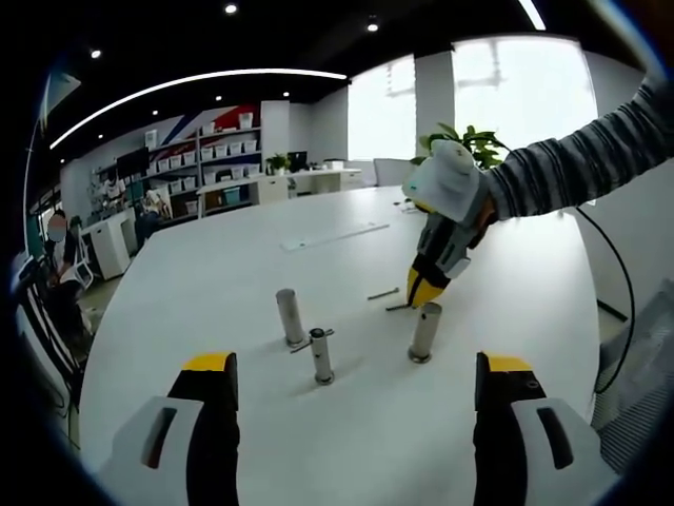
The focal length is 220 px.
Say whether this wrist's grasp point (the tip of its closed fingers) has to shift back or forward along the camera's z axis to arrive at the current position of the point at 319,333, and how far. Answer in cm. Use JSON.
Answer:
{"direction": "forward", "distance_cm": 4.9}

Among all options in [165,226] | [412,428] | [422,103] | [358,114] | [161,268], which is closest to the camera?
[412,428]

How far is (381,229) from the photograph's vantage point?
59.2cm

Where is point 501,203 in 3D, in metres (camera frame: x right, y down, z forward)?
(0.167, -0.061, 0.203)

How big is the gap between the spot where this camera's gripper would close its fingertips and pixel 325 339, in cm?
5.7

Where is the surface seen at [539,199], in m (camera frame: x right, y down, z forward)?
(0.219, -0.068, 0.184)

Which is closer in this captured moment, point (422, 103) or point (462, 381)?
point (462, 381)

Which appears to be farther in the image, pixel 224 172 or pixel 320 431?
pixel 224 172

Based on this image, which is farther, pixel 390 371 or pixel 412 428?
pixel 390 371

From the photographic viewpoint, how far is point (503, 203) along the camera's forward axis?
202 mm

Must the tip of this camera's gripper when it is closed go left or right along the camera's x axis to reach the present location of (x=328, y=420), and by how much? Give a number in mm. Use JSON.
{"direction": "left", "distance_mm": 23}

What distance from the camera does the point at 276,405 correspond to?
15.9 cm

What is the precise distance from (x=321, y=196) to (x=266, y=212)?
358 mm

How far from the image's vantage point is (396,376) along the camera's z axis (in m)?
0.190

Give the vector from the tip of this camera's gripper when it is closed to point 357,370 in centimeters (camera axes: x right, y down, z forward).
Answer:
(0.2, 5.1, 8.4)

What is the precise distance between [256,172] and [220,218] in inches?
175.47

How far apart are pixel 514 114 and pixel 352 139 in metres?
3.243

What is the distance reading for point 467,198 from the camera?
18.4cm

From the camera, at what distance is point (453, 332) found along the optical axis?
0.240m

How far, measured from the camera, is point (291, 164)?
3.391 m

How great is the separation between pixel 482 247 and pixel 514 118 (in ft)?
7.885

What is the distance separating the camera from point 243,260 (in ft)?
1.395

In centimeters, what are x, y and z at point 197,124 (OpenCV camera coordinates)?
(-361.2, -312.4, 359.2)

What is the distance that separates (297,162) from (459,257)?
374.3cm

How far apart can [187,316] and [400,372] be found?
0.296 meters

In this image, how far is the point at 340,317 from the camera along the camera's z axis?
27.3 cm

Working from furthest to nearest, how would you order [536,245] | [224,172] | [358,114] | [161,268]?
[224,172] > [358,114] > [536,245] > [161,268]
